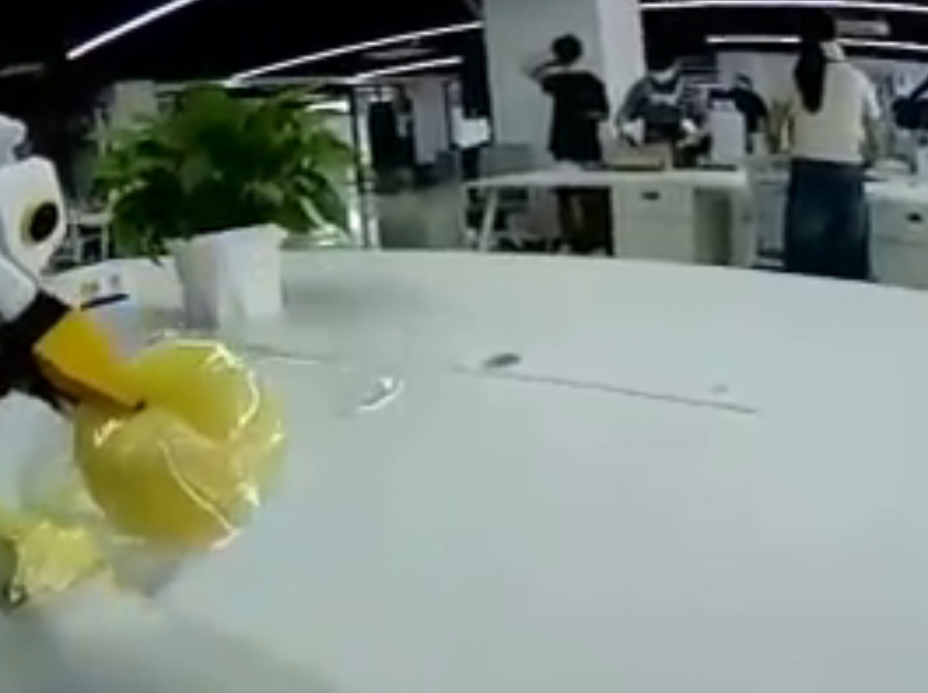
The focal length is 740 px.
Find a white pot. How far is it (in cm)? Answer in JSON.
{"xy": [229, 271], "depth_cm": 94.0}
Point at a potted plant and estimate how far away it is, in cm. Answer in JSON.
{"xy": [204, 183], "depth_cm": 86.5}
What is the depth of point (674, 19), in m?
5.56
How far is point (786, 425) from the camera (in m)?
0.52
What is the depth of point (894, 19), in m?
4.39
